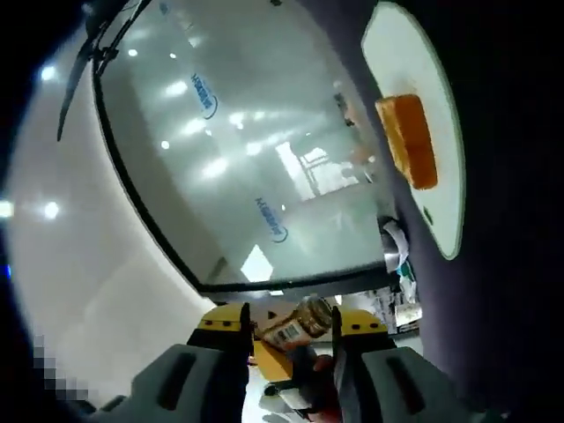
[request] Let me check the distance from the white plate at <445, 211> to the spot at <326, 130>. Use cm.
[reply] Roughly 52.7 cm.
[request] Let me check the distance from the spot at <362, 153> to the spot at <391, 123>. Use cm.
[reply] Roughly 47.5 cm.
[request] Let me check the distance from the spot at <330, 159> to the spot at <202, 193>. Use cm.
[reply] Roughly 63.3 cm.
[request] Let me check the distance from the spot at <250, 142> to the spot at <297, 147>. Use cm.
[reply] Roughly 18.6 cm.
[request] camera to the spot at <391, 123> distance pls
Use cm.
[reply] Around 16.6 cm.
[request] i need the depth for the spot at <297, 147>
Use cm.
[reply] I'd estimate 64.6 cm.
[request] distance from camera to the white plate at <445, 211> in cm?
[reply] It's about 15.8 cm away.
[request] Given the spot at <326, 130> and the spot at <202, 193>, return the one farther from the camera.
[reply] the spot at <202, 193>
